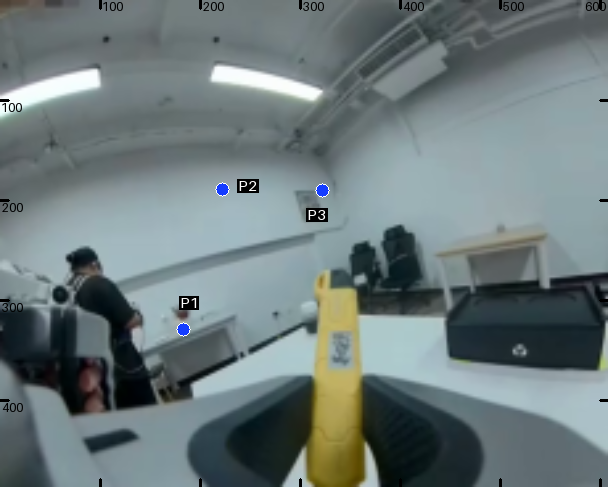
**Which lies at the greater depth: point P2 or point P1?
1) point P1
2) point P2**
2

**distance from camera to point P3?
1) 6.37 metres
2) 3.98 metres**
2

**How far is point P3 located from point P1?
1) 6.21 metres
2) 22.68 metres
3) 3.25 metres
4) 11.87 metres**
3

